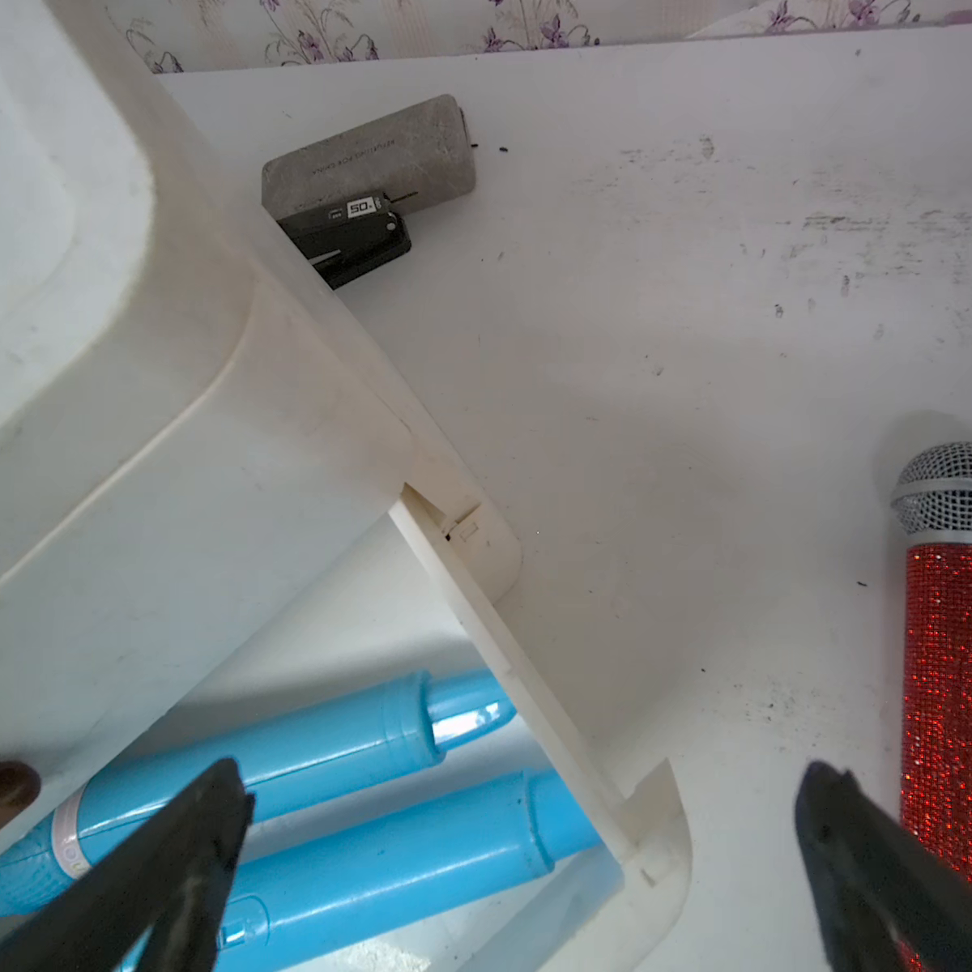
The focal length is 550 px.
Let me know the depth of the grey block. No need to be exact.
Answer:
~15 inches.
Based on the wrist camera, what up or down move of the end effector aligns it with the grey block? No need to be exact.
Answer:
4 inches up.
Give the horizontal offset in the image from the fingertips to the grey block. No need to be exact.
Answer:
3 inches left.
